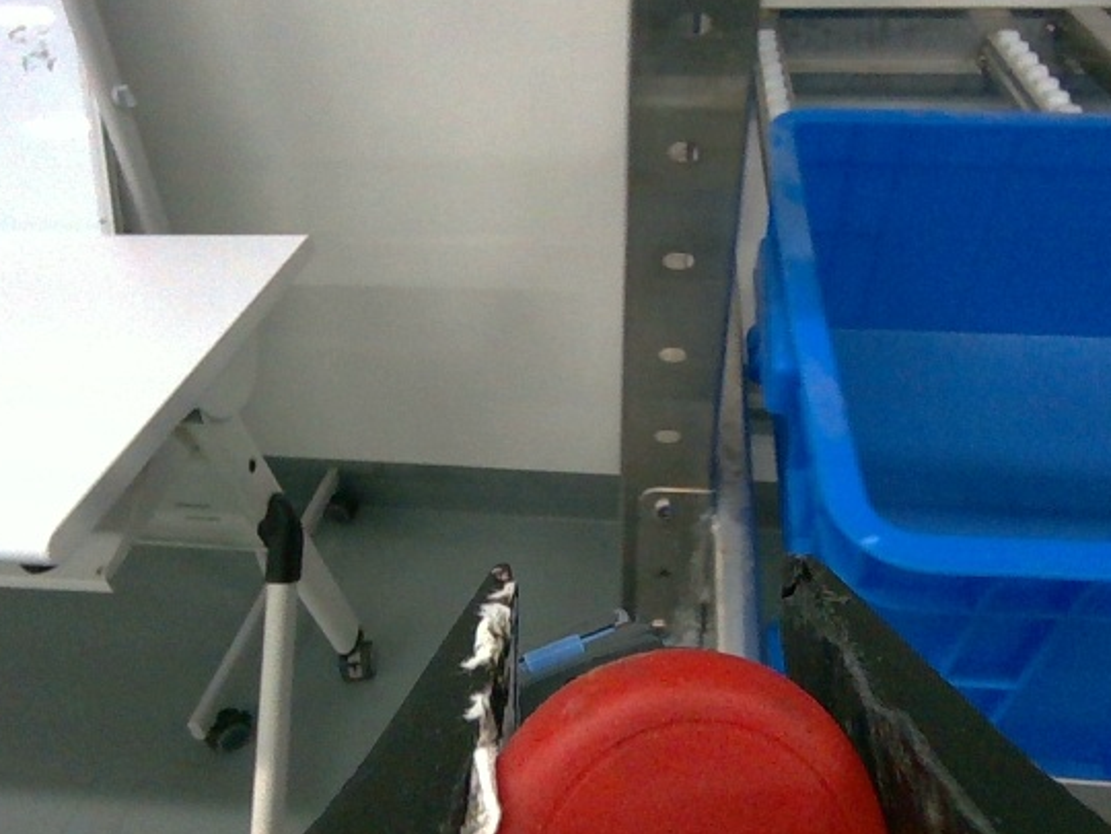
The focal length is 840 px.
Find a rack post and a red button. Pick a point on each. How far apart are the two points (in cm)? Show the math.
Rack post: at (698, 198), depth ~ 36.1 cm
Red button: at (698, 765), depth ~ 7.0 cm
Gap in the image plane ~ 12.7 cm
Depth gap = 36.1 - 7.0 = 29.1 cm
Straight-line distance = sqrt(gap in the image plane**2 + depth gap**2) = sqrt(12.7**2 + 29.1**2) = 31.8 cm
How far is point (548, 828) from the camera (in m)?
0.067
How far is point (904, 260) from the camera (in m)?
0.552
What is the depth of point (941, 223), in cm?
53.3
